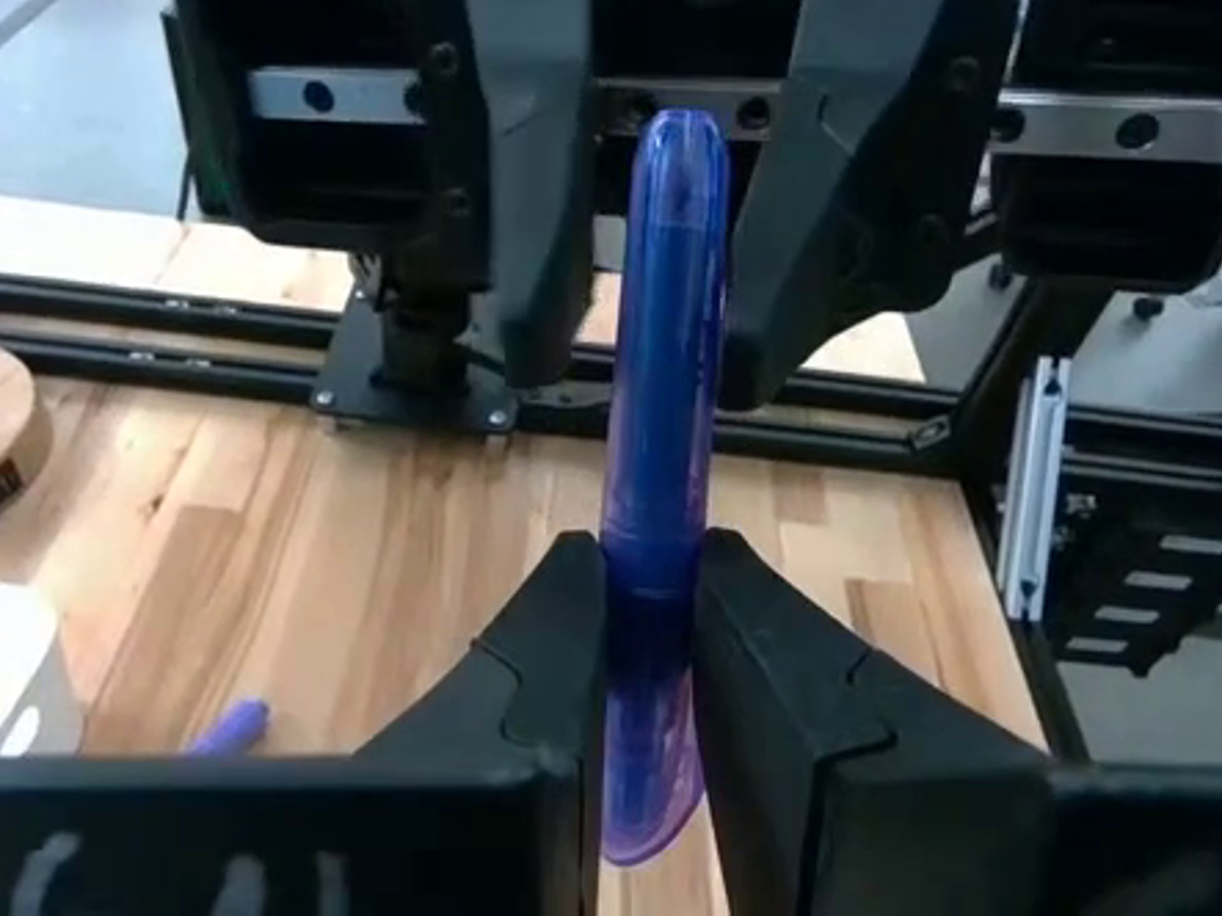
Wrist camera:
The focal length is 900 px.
Work out how long the slim purple marker is. Use centimetres. -> 8.4 centimeters
From this photo, how wide is the slim purple marker? Use centimetres. -> 1.1 centimeters
camera to the slim purple marker distance pls
Use centimetres. -> 9.5 centimeters
